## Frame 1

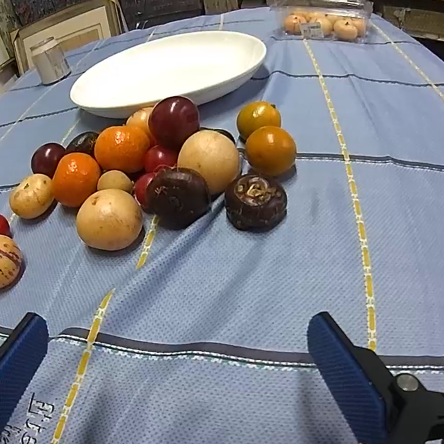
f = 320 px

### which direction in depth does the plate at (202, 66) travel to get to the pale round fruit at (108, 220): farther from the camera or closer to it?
closer

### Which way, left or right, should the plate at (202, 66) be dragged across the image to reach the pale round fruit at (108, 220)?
left

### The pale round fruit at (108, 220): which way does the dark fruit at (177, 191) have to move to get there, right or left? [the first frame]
left

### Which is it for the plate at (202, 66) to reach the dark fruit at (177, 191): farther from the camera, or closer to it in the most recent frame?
closer

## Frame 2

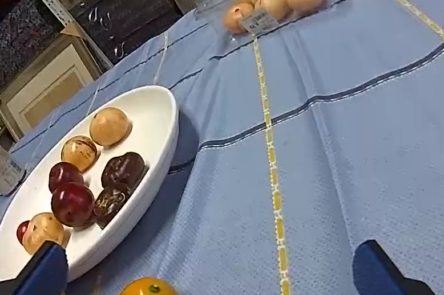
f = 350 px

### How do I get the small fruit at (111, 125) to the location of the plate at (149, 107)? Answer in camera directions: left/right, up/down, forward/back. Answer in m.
right by 0.043, up by 0.019, back by 0.002

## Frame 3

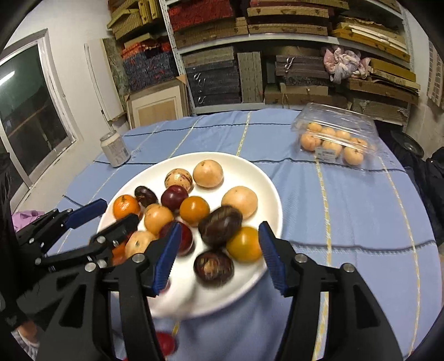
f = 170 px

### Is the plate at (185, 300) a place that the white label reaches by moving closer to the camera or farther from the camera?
closer

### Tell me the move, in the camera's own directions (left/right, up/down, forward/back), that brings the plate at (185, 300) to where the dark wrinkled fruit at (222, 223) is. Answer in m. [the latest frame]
right by 0.038, up by 0.083, forward by 0.011

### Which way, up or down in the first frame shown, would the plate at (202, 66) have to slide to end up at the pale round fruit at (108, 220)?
down

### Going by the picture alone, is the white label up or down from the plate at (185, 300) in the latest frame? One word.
up

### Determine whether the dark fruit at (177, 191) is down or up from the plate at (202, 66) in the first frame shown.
down

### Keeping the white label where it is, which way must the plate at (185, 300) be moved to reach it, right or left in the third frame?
right

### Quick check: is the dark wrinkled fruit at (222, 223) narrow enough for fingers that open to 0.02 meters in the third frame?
No

